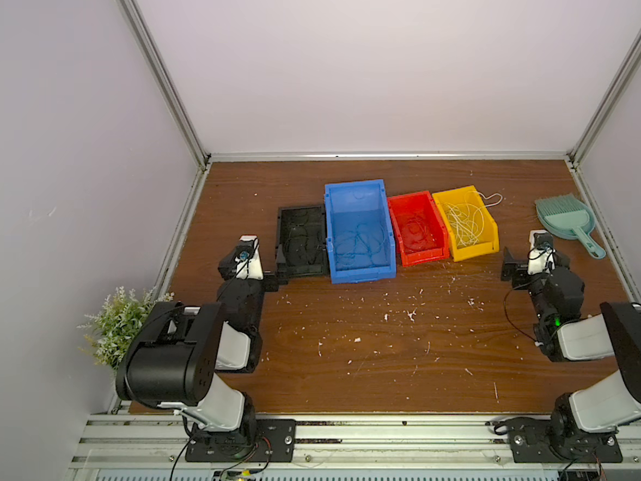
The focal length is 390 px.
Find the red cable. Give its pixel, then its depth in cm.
(416, 234), 105.4 cm
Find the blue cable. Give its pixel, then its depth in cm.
(366, 244), 103.7 cm
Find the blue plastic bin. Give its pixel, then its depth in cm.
(360, 230), 106.5 cm
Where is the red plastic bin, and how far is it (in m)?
(421, 238), 1.041 m
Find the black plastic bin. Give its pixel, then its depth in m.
(303, 252), 1.025 m
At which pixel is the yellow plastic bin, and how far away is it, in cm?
(474, 232), 104.5 cm
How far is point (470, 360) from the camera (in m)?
0.856
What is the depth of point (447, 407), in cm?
79.4
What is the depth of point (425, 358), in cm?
85.0
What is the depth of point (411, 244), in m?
1.031
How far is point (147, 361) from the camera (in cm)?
46.1
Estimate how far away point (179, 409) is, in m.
0.509
